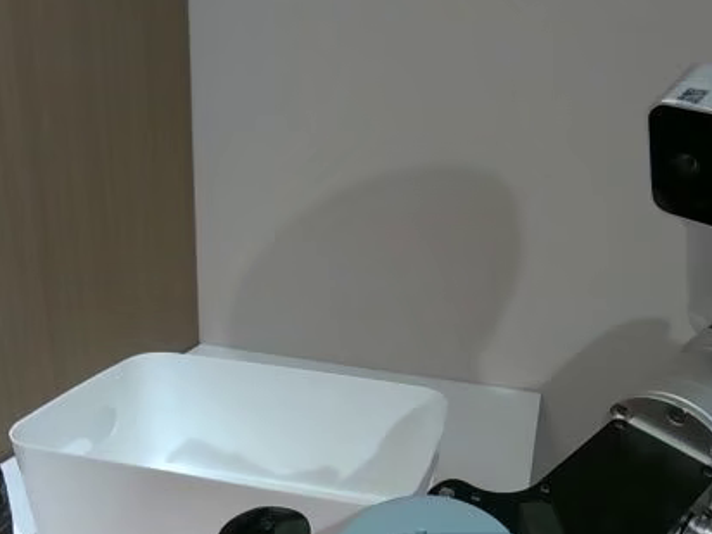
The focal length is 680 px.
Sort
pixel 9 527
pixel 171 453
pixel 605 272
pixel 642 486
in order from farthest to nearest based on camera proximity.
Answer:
pixel 605 272 → pixel 171 453 → pixel 9 527 → pixel 642 486

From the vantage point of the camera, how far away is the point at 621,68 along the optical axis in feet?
2.534

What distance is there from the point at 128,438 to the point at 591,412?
0.568 metres

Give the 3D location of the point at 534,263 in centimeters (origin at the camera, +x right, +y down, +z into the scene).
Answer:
(22.4, -0.4, 84.3)

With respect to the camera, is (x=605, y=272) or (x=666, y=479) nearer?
(x=666, y=479)

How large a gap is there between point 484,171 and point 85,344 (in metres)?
0.509

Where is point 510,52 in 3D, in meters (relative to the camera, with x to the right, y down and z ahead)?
(0.181, -0.249, 0.804)

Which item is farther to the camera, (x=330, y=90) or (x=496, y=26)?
(x=330, y=90)

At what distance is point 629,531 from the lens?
209 millimetres

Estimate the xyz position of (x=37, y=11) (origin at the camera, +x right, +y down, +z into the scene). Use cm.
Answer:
(-29.9, -23.9, 66.9)

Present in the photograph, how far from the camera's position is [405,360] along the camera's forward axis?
0.918 m

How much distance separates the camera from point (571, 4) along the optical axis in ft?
2.543

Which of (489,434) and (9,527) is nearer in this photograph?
(9,527)

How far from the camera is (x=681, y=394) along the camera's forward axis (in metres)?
0.250

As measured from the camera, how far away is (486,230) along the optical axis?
85.3cm

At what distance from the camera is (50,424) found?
524 mm

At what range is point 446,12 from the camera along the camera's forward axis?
81.5cm

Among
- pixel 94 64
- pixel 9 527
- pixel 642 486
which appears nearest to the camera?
pixel 642 486

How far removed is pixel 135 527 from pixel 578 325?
0.587 metres

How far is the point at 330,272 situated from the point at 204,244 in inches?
7.44

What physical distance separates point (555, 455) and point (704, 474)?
69.3 cm

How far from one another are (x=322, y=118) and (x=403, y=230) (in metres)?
0.176

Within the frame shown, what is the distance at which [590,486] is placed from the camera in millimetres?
228
